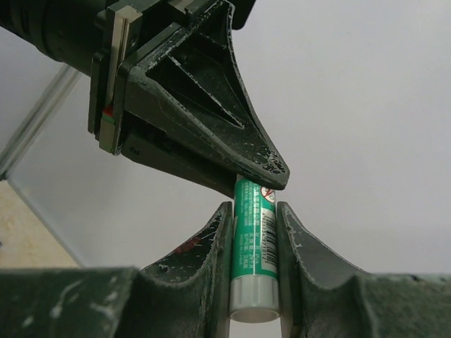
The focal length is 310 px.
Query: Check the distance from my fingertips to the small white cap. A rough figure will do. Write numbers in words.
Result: Five centimetres.
